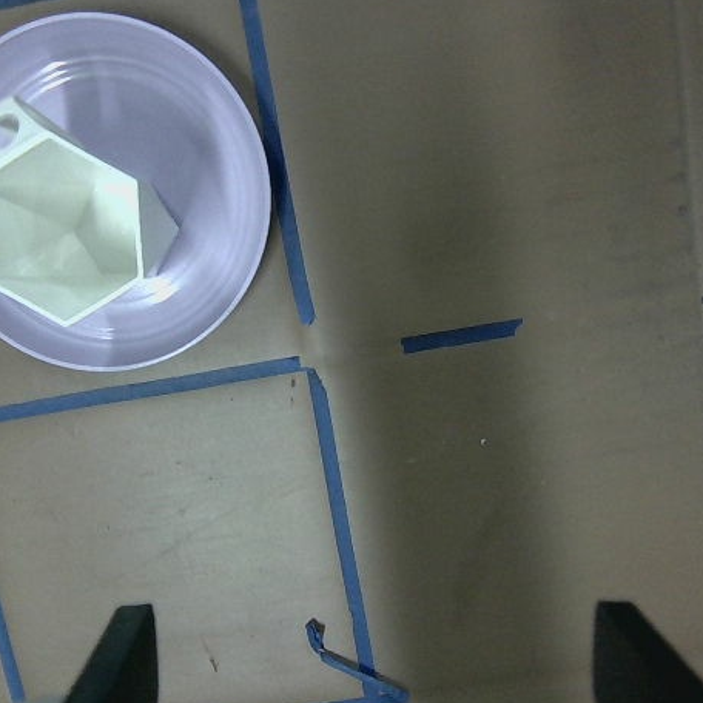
forward gap from the fingertips along the gripper's axis to the mug (inches): 10
gripper lateral delta to the mug (inches): left: 6
fingertip move to the plate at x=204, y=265 (inches): left: 3, up: 3 and forward: 11
